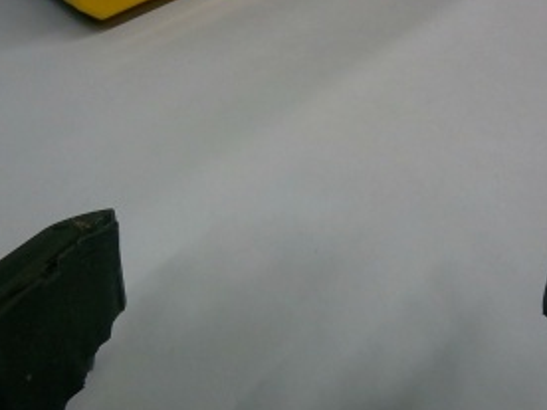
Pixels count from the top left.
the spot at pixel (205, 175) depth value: 18 cm.
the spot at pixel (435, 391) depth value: 13 cm.
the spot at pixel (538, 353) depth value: 14 cm.
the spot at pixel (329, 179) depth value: 18 cm.
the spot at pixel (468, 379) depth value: 13 cm.
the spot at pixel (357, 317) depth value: 15 cm.
